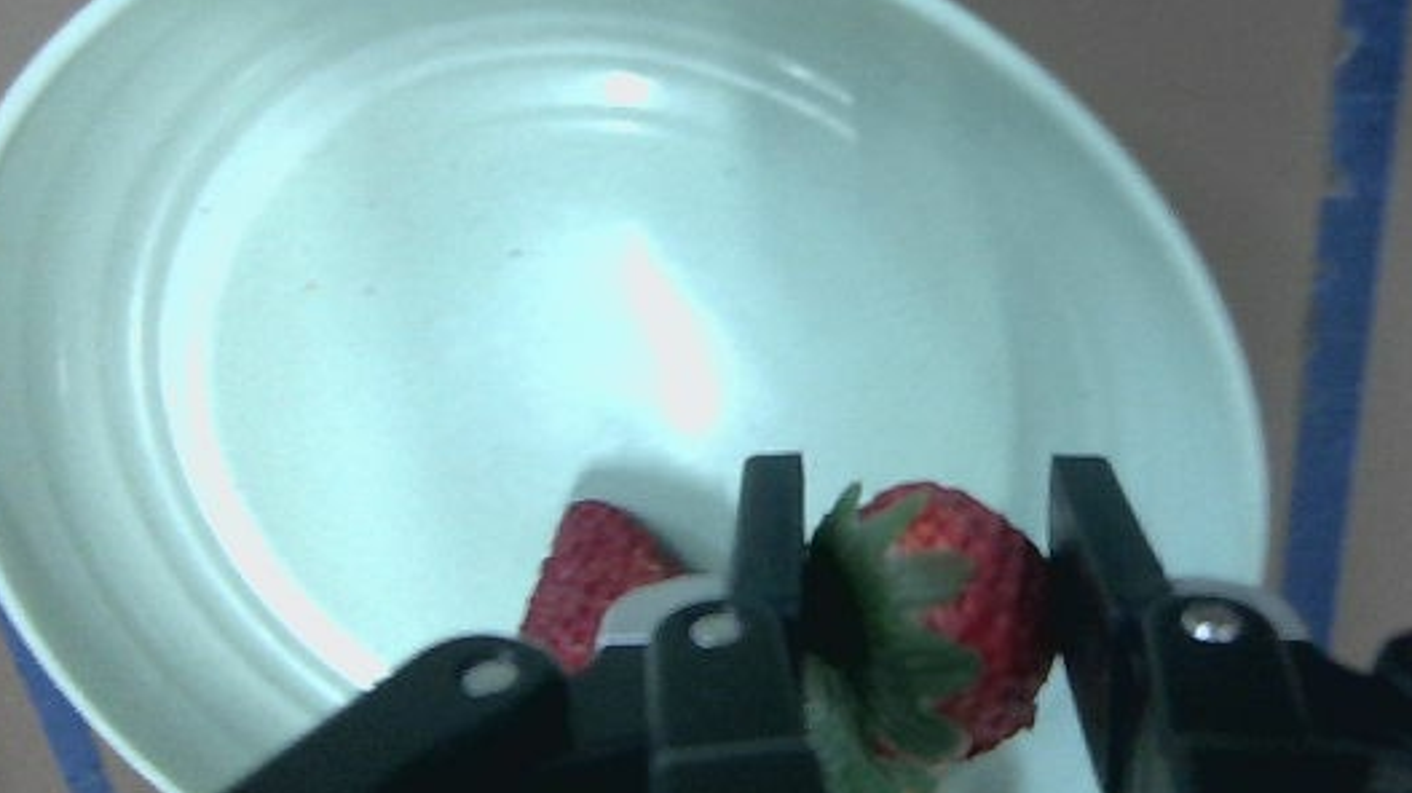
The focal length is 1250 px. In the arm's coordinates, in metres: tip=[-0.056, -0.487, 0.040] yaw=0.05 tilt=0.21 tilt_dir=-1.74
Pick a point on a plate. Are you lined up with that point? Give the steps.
Plate: at (448, 202)
Spot straight below the gripper: (932, 535)
Offset right in the picture ≈ -0.073 m
Offset up in the picture ≈ 0.029 m
Picture right, in the arm's axes = (cos(yaw), sin(yaw)) = (cos(0.05), sin(0.05)) = (0.999, 0.050)
Picture up, in the arm's axes = (-sin(yaw), cos(yaw)) = (-0.050, 0.999)
Move = offset right × picture right + offset up × picture up = -0.073 × (0.999, 0.050) + 0.029 × (-0.050, 0.999) = (-0.074, 0.025) m
New position = tip + move = (-0.056, -0.487) + (-0.074, 0.025) = (-0.130, -0.462) m
Length of the move = √((-0.074)² + 0.025²) = 0.078 m
Lined up (within 0.02 m)? 0.078 ≥ 0.02, so no
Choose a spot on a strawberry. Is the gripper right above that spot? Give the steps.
Strawberry: at (609, 555)
Spot straight below the gripper: (932, 535)
Offset right in the picture ≈ -0.050 m
Offset up in the picture ≈ -0.028 m
Picture right, in the arm's axes = (cos(yaw), sin(yaw)) = (cos(0.05), sin(0.05)) = (0.999, 0.050)
Picture up, in the arm's axes = (-sin(yaw), cos(yaw)) = (-0.050, 0.999)
Move = offset right × picture right + offset up × picture up = -0.050 × (0.999, 0.050) + (-0.028) × (-0.050, 0.999) = (-0.049, -0.030) m
New position = tip + move = (-0.056, -0.487) + (-0.049, -0.030) = (-0.105, -0.517) m
Length of the move = √((-0.049)² + (-0.030)²) = 0.057 m
Lined up (within 0.02 m)? 0.057 ≥ 0.02, so no
